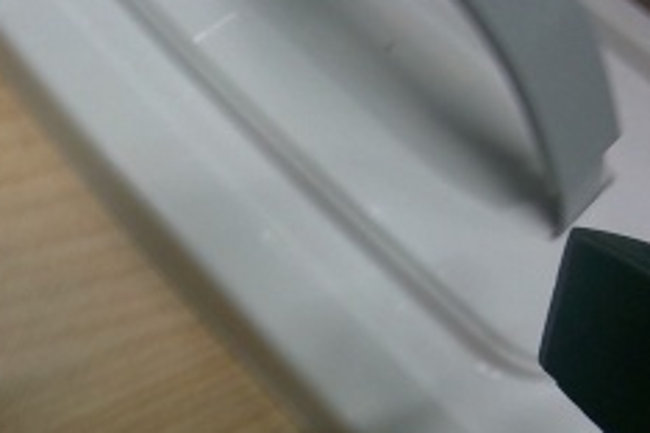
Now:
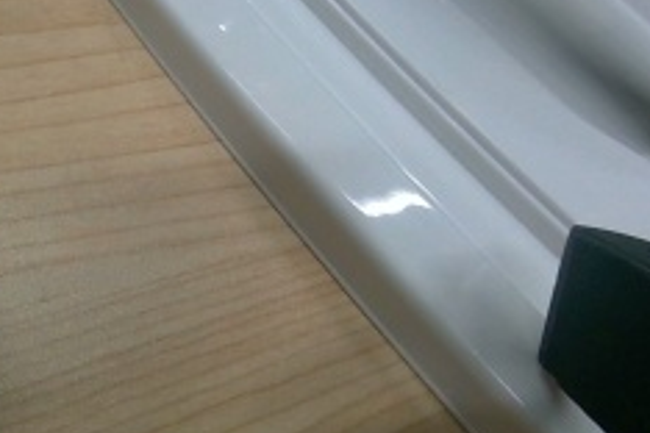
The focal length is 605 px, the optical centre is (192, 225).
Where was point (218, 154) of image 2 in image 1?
[119, 239]
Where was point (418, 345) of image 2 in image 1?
[303, 409]
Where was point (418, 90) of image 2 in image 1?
[301, 164]
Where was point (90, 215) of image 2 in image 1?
[0, 310]
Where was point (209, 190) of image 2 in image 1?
[112, 275]
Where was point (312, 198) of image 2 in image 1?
[205, 278]
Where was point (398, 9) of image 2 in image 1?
[284, 86]
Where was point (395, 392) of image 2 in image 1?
out of view
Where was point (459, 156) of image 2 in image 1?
[339, 225]
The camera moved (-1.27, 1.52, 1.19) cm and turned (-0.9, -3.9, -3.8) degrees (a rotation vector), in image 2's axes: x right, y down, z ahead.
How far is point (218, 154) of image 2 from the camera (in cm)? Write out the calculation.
In image 1: (119, 239)
Lens distortion: small
With the camera's turn undone = (119, 239) rotated by (0.9, 3.9, 3.8) degrees = (160, 226)
Parallax in y = 226 − 154 = 72 px
Pixels from centre = 226 − 225 = 1 px
Depth = (focal length × move down − pixels from centre × move ahead) / parallax = (605 × 1.52 − 1 × 1.19) / 72 = (919.6 − 1.19) / 72 = 918.41 / 72 = 12.8 cm
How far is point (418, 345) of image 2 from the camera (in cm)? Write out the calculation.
In image 1: (303, 409)
Lens distortion: small
With the camera's turn undone = (303, 409) rotated by (0.9, 3.9, 3.8) degrees = (333, 410)
Parallax in x = 333 − 418 = -85 px
Pixels from centre = 333 − 192 = 141 px
Depth = (focal length × move right − pixels from centre × move ahead) / parallax = (605 × (-1.27) − 141 × 1.19) / (-85) = (-768.35 − 167.79) / (-85) = -936.14 / (-85) = 11.0 cm
